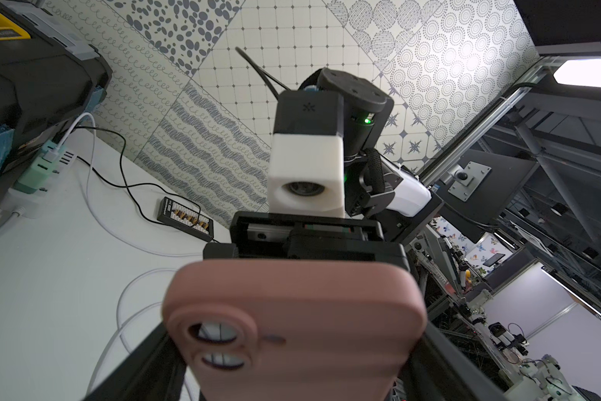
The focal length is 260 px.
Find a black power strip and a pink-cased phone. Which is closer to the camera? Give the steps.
Black power strip: pixel (176, 216), depth ≈ 62.6 cm
Pink-cased phone: pixel (286, 332), depth ≈ 7.0 cm
Comparison: 7.0 < 62.6
Closer to the camera: pink-cased phone
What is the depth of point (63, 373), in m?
0.31
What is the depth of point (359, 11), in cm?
63.6
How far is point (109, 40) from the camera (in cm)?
61.8
